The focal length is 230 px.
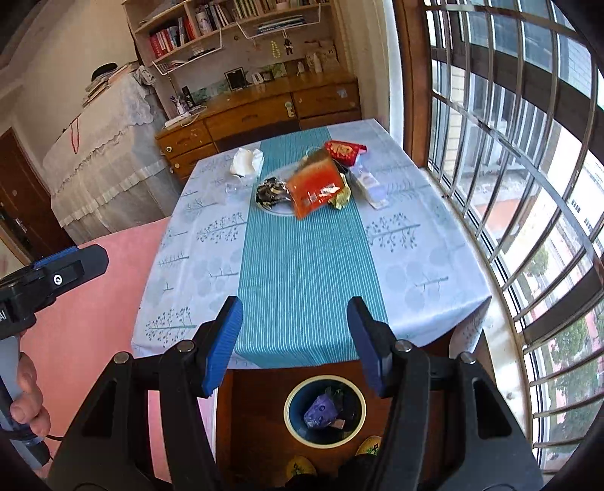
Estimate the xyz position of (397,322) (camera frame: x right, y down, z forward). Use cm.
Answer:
(14.2, 11.8, 28.7)

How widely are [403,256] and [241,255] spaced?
0.29m

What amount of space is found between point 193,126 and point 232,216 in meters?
0.93

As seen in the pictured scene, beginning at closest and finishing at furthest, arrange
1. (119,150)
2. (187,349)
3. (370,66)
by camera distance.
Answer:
(187,349), (370,66), (119,150)

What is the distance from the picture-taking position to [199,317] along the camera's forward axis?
0.36 m

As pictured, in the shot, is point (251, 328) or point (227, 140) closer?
point (251, 328)

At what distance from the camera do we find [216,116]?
107.7 centimetres

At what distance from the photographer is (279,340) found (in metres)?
0.31

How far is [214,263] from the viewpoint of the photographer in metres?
0.44

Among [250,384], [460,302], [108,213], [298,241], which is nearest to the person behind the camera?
[460,302]

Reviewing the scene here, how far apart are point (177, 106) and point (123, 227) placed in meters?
1.03

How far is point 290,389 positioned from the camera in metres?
0.79

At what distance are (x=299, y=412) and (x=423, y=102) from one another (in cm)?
128.3

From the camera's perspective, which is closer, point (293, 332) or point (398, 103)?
point (293, 332)

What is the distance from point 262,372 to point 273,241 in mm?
705

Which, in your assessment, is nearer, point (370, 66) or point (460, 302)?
point (460, 302)

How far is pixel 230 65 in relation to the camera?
1.22 meters

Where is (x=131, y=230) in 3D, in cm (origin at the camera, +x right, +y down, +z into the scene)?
(-74.2, -3.4, 86.3)

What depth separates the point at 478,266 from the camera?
0.975 feet

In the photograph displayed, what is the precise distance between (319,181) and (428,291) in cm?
27.8

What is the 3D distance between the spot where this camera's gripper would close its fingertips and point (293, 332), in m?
0.21

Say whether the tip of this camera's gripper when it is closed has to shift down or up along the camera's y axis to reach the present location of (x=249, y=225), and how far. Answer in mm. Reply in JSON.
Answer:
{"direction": "up", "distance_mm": 62}

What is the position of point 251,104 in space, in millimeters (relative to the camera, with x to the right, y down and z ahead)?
(-229, -688, 1043)

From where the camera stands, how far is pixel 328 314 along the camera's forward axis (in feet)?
1.05

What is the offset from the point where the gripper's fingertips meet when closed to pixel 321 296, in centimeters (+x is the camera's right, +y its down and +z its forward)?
(3.9, 5.2, 21.4)

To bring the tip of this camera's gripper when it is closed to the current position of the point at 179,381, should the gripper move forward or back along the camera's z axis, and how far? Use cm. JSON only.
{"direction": "back", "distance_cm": 7.3}

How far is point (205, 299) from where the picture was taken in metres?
0.39
